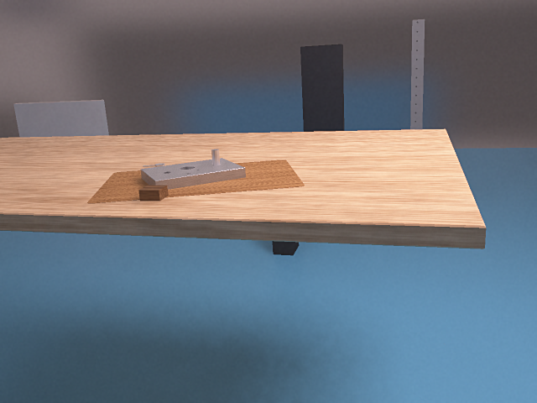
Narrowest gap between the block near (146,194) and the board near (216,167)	2.7 cm
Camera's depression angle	15 deg
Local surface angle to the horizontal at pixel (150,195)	89 deg
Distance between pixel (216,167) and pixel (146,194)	17.3 cm
